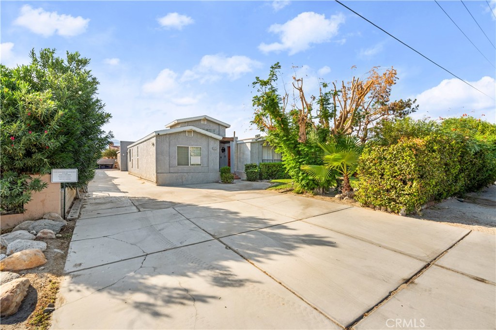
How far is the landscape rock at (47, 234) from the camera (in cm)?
396.7
